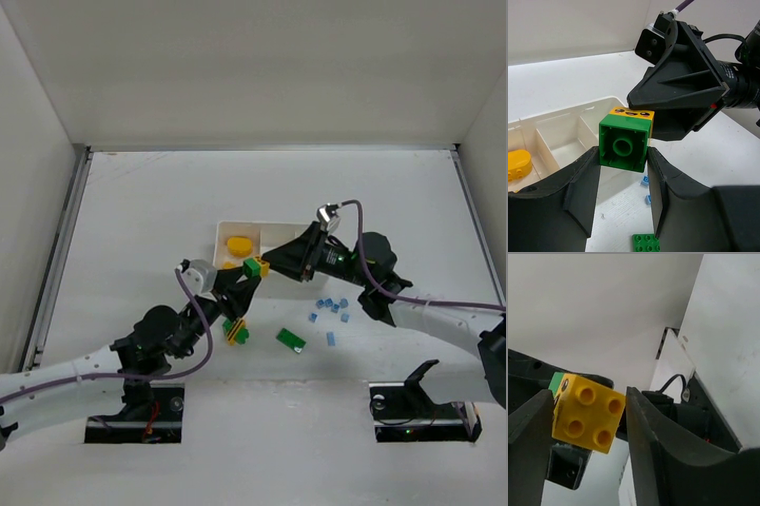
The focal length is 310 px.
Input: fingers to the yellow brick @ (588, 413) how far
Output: around 1.0 cm
